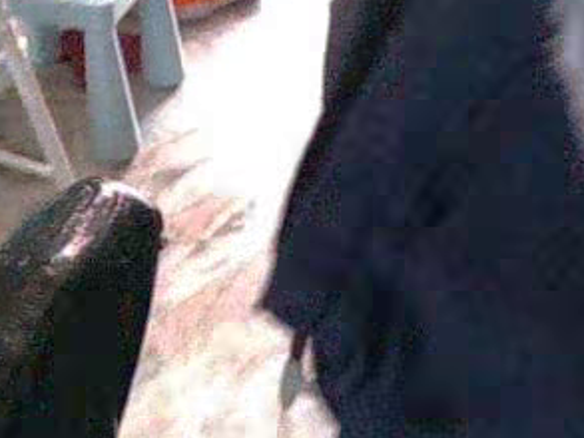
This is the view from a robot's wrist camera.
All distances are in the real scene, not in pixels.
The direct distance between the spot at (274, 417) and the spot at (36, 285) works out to 94.1 cm.
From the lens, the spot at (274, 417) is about 98.4 cm away.
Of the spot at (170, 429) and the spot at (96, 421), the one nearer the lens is the spot at (96, 421).
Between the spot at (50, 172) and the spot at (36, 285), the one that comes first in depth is the spot at (36, 285).
